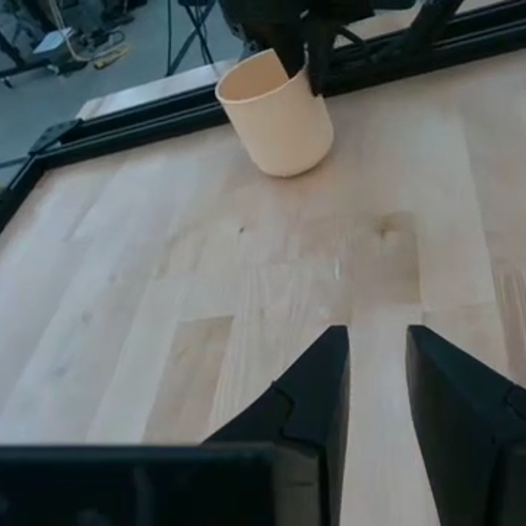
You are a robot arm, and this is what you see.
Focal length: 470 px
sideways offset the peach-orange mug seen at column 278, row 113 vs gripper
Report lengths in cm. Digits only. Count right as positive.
-5.8
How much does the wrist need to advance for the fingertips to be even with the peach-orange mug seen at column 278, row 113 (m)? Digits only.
0.315
